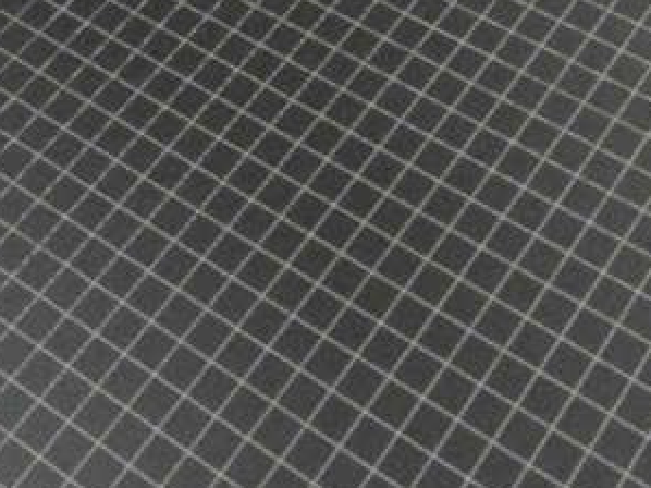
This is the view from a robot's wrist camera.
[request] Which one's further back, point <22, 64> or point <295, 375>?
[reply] Point <22, 64>.
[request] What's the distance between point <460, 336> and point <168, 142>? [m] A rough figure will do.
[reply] 0.11m.
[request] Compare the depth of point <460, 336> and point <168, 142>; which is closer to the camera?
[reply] Point <460, 336>.
